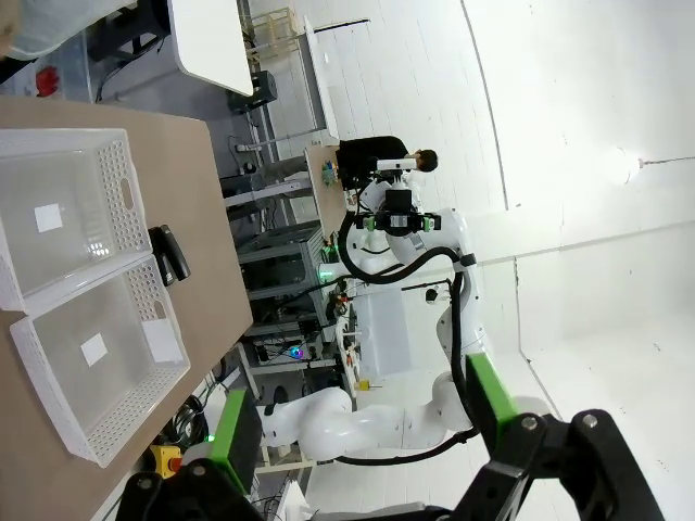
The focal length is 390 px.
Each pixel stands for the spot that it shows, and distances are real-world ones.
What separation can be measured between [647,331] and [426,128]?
3329 millimetres

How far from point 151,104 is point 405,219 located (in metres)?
2.068

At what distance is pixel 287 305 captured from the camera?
9.727 ft

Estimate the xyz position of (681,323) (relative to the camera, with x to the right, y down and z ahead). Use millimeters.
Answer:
(3752, 647, 3286)

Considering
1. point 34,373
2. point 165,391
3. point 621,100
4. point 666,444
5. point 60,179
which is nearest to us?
point 34,373

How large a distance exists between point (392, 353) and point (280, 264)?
1.026 m

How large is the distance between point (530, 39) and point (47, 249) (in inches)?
169.48

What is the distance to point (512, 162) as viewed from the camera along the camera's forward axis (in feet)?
11.906

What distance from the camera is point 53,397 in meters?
0.361

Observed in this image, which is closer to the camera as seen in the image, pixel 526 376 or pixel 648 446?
pixel 648 446

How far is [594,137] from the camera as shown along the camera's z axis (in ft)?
11.111

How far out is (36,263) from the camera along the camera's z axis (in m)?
0.414

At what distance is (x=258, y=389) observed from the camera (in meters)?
3.081

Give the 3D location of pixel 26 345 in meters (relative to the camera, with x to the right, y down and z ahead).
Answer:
(-0.380, 0.093, 0.346)

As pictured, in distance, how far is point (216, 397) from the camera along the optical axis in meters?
1.030

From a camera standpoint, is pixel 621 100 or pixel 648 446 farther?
pixel 621 100

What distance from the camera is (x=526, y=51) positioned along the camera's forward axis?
3.315 metres

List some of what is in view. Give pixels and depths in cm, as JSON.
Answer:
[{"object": "baskets", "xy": [122, 300], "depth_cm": 59.4}]
